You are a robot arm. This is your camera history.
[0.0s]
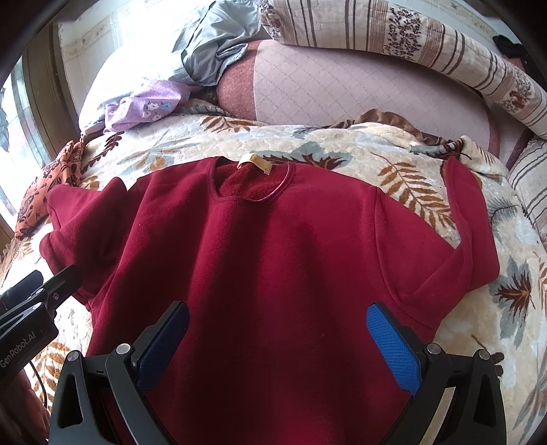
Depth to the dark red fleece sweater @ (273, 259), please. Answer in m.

~0.171 m.

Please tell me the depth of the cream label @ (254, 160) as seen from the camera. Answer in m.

~0.245 m.

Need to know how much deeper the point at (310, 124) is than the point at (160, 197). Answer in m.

~0.197 m.

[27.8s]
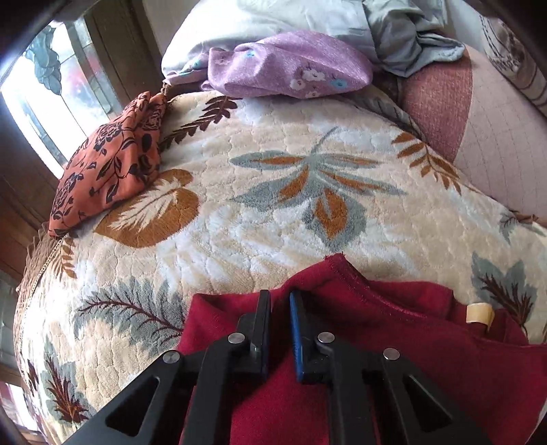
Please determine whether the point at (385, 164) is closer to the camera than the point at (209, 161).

Yes.

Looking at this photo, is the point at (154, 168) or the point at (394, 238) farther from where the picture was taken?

The point at (154, 168).

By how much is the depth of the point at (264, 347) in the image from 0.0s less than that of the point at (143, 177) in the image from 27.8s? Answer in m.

0.077 m.

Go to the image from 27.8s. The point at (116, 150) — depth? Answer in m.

~0.201 m.

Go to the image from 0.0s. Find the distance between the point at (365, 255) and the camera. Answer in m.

~0.178 m.

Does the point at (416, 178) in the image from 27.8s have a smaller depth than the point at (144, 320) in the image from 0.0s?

No.

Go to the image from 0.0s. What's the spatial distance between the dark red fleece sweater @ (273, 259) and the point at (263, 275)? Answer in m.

~0.016 m.

